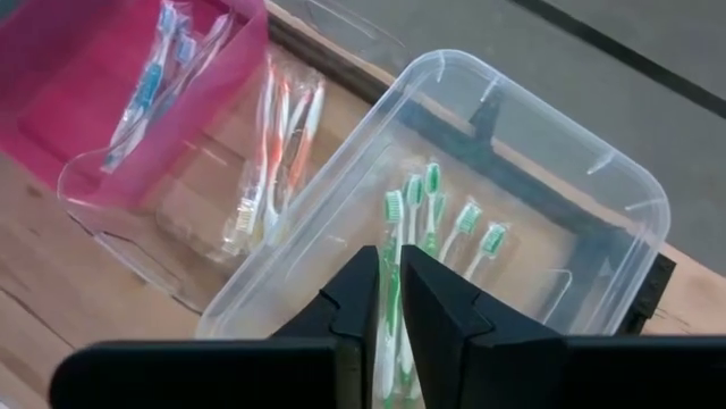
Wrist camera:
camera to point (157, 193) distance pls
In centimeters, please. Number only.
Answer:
36.8
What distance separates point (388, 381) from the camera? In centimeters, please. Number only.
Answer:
31.6
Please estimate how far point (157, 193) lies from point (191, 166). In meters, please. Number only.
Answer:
0.042
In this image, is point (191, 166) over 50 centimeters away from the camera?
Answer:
No
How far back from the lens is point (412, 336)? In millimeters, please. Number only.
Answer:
95
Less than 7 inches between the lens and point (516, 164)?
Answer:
No
